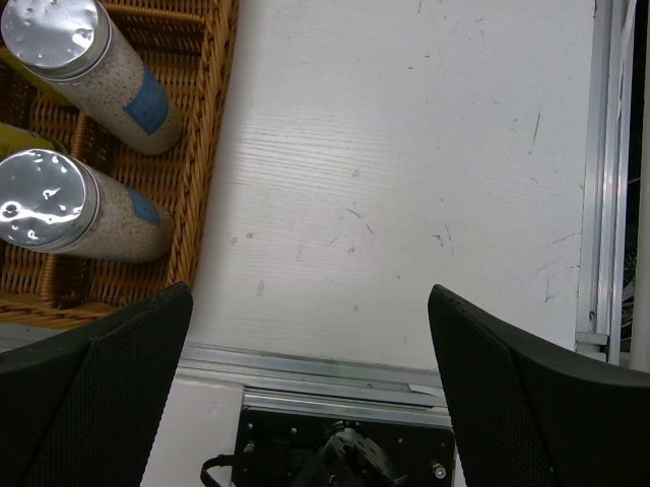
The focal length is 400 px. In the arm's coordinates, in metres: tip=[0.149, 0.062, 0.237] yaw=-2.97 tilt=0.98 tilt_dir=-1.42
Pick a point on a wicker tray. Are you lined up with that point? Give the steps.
Wicker tray: at (184, 38)
Where the gripper would land if lowered straight down: (310, 290)
Gap right in the picture ≈ -0.119 m
Gap up in the picture ≈ 0.228 m
Picture right, in the arm's axes = (cos(yaw), sin(yaw)) = (cos(-2.97), sin(-2.97)) = (-0.985, -0.171)
Picture up, in the arm's axes = (-sin(yaw), cos(yaw)) = (0.171, -0.985)
Move = gap right · picture right + gap up · picture up = -0.119 · (-0.985, -0.171) + 0.228 · (0.171, -0.985) = (0.156, -0.204) m
Target = tip + move = (0.149, 0.062) + (0.156, -0.204) = (0.305, -0.142) m
Distance to move = √(0.156² + (-0.204)²) = 0.257 m
Lined up (within 0.02 m)? 0.257 ≥ 0.02, so no
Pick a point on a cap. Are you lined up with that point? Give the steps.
Cap: at (48, 190)
Where the gripper would land if lowered straight down: (310, 290)
Gap right in the picture ≈ -0.144 m
Gap up in the picture ≈ 0.053 m
Picture right, in the arm's axes = (cos(yaw), sin(yaw)) = (cos(-2.97), sin(-2.97)) = (-0.985, -0.171)
Picture up, in the arm's axes = (-sin(yaw), cos(yaw)) = (0.171, -0.985)
Move = gap right · picture right + gap up · picture up = -0.144 · (-0.985, -0.171) + 0.053 · (0.171, -0.985) = (0.151, -0.028) m
Target = tip + move = (0.149, 0.062) + (0.151, -0.028) = (0.300, 0.034) m
Distance to move = √(0.151² + (-0.028)²) = 0.154 m
Lined up (within 0.02 m)? 0.154 ≥ 0.02, so no
